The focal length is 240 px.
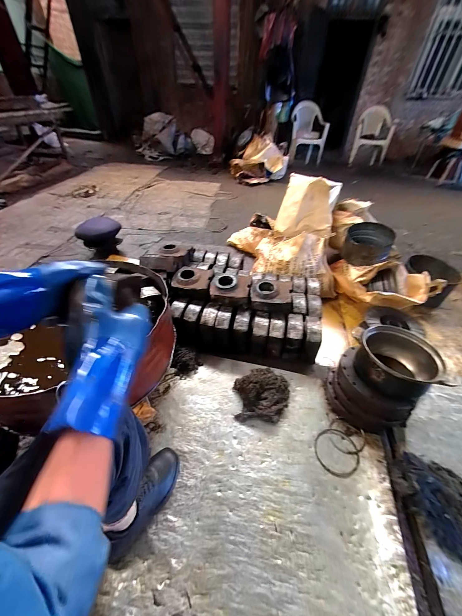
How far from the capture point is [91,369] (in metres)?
0.30

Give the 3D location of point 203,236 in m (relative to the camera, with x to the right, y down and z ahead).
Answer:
(-0.215, -0.561, 1.875)

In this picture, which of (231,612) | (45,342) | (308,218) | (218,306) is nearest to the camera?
(231,612)

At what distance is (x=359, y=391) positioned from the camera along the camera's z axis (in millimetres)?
727

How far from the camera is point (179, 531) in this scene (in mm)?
610

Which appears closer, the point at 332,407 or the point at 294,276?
the point at 332,407

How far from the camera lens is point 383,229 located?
1.34 meters

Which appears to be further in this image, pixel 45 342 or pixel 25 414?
pixel 45 342

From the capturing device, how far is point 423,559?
0.58m

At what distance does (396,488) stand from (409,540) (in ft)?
0.35

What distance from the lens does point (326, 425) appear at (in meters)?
0.80

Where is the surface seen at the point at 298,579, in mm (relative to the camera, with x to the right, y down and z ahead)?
(157, 632, 555)

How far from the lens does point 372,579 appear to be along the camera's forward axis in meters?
0.54

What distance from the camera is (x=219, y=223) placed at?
2161 mm

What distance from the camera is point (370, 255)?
1.25 metres

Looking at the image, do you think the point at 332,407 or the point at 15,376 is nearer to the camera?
the point at 15,376

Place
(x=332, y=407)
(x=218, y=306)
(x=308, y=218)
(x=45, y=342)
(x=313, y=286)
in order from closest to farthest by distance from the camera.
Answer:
(x=45, y=342), (x=332, y=407), (x=218, y=306), (x=313, y=286), (x=308, y=218)

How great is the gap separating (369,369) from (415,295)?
0.68 m

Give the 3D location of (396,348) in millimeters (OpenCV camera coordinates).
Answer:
(563, 137, 809)

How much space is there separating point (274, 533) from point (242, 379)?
42.1 cm

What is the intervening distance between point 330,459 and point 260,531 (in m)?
0.28

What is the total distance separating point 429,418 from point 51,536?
106.7 cm

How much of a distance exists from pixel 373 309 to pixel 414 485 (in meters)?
0.73
